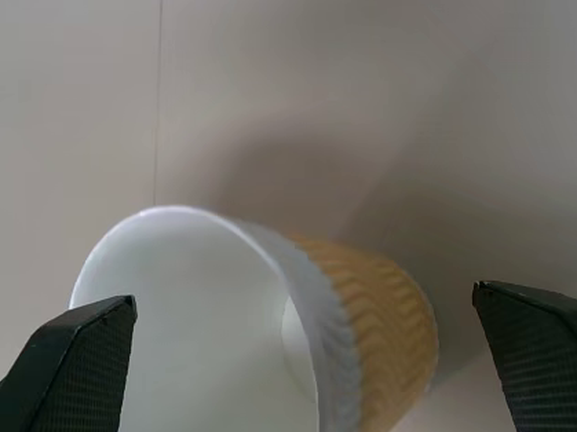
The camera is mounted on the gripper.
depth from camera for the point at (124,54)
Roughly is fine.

26 centimetres.

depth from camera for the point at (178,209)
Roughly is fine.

11 centimetres.

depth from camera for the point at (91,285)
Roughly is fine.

12 centimetres.

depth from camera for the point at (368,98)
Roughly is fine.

19 centimetres.

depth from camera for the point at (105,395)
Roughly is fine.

8 centimetres.

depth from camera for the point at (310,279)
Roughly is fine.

11 centimetres.

